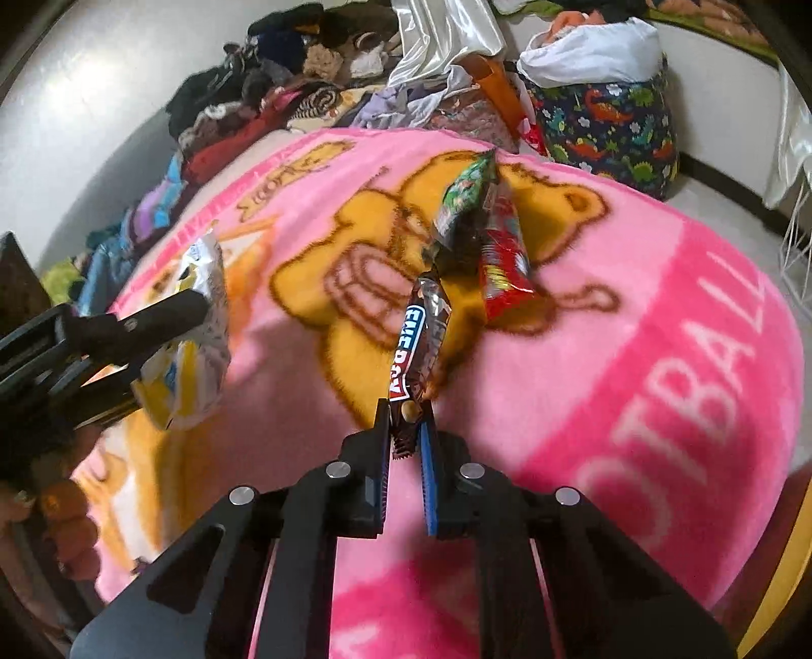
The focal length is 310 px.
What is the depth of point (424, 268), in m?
0.178
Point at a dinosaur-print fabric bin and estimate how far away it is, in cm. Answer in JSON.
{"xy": [607, 129], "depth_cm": 59.6}
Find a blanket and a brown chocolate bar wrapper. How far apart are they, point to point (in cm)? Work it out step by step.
Blanket: at (647, 383), depth ≈ 9.9 cm
Brown chocolate bar wrapper: at (427, 317), depth ≈ 11.6 cm
Gap in the image plane ≈ 9.6 cm
Depth gap = 11.6 - 9.9 = 1.7 cm
Distance = √(gap in the image plane² + depth gap²) = √(9.6² + 1.7²) = 9.7 cm
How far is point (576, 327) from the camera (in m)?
0.127
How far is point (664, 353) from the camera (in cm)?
10.1
